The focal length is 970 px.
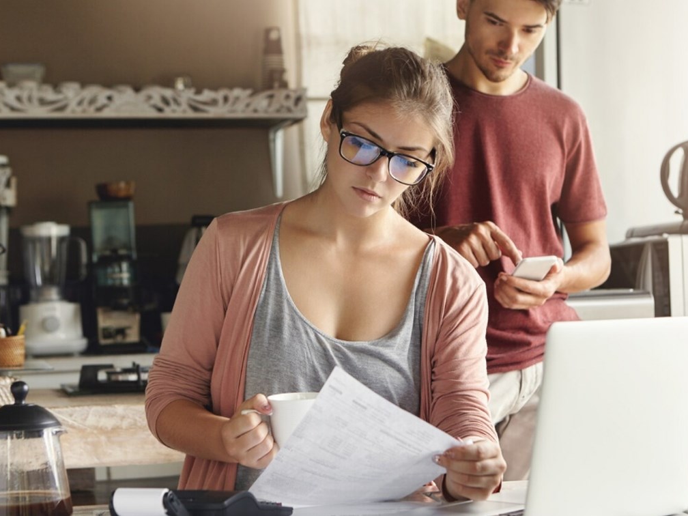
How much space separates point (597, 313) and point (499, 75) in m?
0.74

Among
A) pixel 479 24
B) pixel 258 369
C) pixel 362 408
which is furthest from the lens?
pixel 479 24

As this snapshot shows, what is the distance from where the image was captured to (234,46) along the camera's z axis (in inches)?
152

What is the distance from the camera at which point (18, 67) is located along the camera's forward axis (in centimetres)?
341

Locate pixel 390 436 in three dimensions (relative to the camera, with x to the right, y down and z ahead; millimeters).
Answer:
(45, 173, 942)

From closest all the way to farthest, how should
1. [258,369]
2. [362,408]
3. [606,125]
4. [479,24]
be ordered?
1. [362,408]
2. [258,369]
3. [479,24]
4. [606,125]

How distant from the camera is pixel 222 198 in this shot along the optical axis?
383cm

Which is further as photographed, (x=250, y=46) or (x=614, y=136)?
(x=250, y=46)

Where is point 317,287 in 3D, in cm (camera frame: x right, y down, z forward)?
(-4, 4, 130)

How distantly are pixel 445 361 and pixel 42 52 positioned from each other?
287cm

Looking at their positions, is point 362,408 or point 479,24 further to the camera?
point 479,24

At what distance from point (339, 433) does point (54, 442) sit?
28 centimetres

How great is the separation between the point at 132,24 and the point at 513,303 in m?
2.44

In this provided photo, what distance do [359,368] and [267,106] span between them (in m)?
2.35

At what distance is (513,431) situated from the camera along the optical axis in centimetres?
200

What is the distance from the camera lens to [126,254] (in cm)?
346

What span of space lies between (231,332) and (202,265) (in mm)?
96

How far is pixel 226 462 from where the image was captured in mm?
1204

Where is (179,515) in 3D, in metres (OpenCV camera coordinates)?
(-0.16, 0.25, 0.93)

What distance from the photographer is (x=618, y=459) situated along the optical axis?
991 millimetres

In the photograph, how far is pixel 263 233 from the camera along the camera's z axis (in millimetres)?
1305

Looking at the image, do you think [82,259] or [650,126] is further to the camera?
[82,259]

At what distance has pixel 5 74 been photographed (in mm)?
3419
